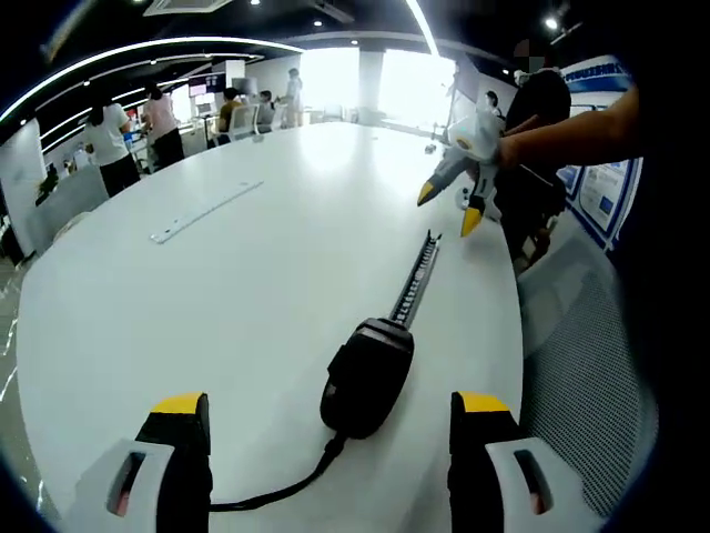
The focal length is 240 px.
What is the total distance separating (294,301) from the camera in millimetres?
275

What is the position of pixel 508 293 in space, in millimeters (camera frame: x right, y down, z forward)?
(257, 19, 303)

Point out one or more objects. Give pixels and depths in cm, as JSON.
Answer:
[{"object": "case", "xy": [365, 375], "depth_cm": 13.9}, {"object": "blade", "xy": [417, 281], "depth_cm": 30.9}]

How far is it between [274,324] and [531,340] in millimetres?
361

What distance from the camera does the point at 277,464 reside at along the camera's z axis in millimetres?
147

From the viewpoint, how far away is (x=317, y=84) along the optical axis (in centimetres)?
368.8

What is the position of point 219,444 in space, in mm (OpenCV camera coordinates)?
(-111, 145, 150)

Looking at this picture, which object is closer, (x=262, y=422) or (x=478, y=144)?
(x=262, y=422)

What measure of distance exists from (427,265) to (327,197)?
0.890 ft

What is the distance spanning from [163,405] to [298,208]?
42.5 centimetres

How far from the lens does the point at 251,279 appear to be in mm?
298

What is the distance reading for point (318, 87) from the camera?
371.7 cm

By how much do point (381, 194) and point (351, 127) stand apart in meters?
1.251

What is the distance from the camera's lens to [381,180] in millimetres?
590

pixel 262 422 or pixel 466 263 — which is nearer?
pixel 262 422

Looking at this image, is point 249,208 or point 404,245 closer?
point 404,245

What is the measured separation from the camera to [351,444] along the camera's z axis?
6.51 inches

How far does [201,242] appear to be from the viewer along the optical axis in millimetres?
353
